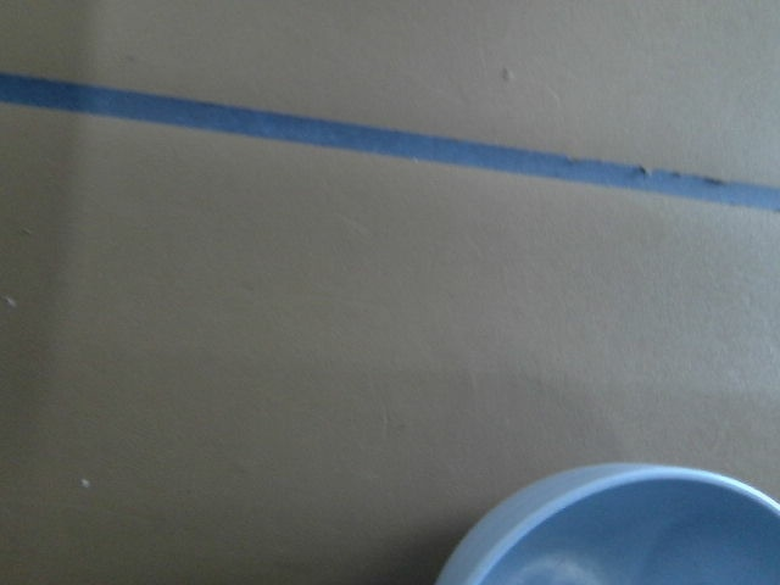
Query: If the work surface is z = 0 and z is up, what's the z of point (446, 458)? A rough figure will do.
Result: around 0 centimeters
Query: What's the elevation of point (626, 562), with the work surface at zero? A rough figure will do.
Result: around 2 centimeters
